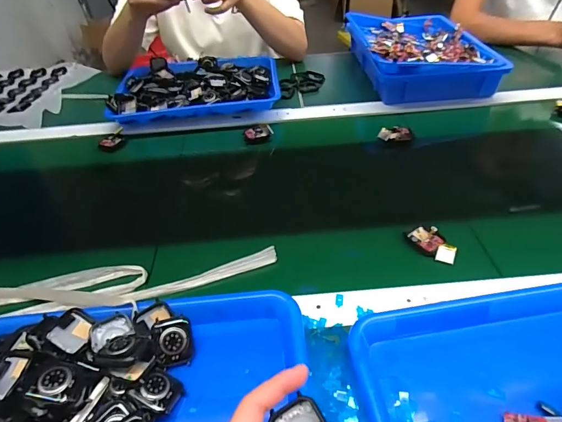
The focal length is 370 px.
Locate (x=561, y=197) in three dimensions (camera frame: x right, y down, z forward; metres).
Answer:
(0.865, -0.043, 1.140)

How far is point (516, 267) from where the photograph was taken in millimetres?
434

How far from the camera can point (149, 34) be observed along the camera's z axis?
0.94 m

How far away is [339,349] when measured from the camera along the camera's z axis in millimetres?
368

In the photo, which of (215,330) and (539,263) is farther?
(539,263)

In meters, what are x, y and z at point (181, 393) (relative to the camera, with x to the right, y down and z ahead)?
(-0.090, 0.167, 0.339)

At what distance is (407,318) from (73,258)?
1.66m

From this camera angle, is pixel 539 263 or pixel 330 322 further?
pixel 539 263

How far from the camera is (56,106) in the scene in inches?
30.35

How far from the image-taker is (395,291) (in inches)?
16.50

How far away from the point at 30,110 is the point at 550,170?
138.2 centimetres

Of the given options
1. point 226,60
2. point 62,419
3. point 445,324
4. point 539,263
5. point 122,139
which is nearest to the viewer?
point 62,419

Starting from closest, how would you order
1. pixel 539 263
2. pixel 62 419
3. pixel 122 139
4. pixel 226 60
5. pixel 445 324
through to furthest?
pixel 62 419, pixel 445 324, pixel 539 263, pixel 122 139, pixel 226 60

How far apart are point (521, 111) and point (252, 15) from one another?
0.84m

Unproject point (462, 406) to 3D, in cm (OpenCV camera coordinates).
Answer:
(15.8, 17.0, 32.1)

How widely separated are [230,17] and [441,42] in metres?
0.50

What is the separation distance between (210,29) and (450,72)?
0.59m

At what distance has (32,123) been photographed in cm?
71.0

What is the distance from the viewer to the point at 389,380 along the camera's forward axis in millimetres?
340

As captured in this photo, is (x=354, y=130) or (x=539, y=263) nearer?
(x=539, y=263)

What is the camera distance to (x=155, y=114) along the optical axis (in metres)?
0.69

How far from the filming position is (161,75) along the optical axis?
79.7 centimetres

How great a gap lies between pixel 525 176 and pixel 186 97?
40.87 inches
